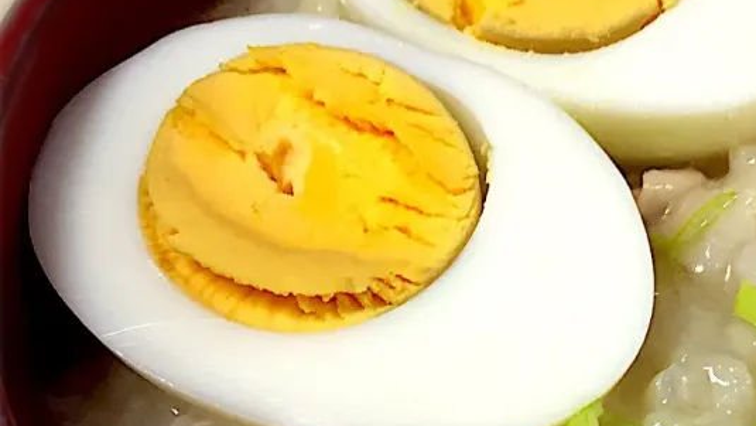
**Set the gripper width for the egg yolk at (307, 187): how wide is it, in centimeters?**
3.1

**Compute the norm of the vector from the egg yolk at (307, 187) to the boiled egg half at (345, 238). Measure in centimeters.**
0.6

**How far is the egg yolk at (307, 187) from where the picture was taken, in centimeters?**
22.0

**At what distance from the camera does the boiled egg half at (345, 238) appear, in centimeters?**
21.8

